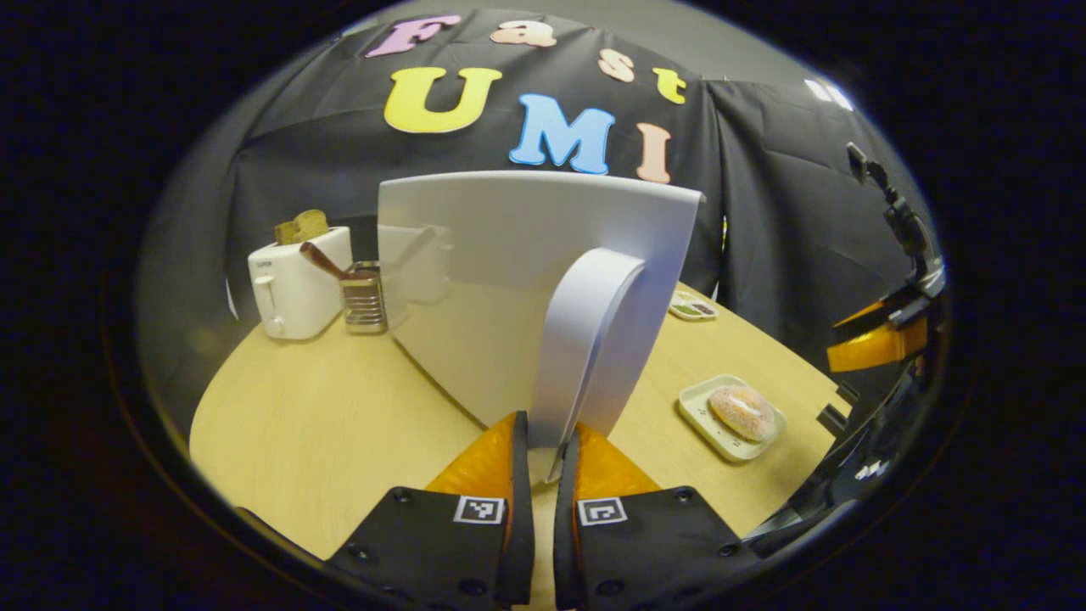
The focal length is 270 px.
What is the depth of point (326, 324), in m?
0.372
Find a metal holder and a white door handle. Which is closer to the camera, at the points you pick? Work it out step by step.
Metal holder: pixel (366, 296), depth ≈ 35.5 cm
White door handle: pixel (585, 339), depth ≈ 8.9 cm
Compare the depths: 8.9 < 35.5
Closer: white door handle
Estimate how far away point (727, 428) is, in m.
0.273
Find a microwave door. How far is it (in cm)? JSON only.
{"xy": [510, 255], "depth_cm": 14.1}
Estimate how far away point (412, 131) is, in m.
0.529
